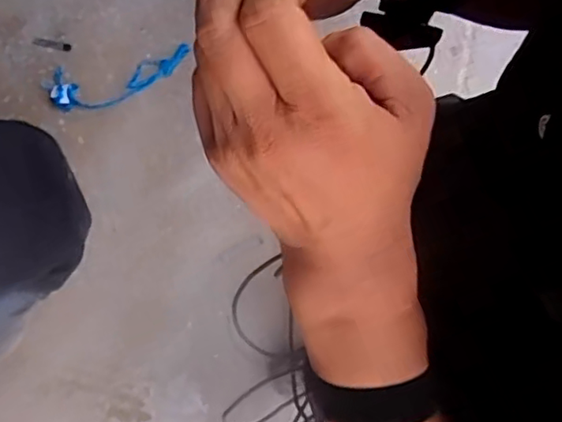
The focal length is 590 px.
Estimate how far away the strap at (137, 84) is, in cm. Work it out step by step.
Opposite edges: (46, 88), (183, 61)
Actual size ≈ 39.0 cm
Size in the image = √((183 - 46)² + (88 - 61)²) = 140 px
Depth = focal length · actual size / size in the image = 590 · 39.0 / 140 = 164.4 cm
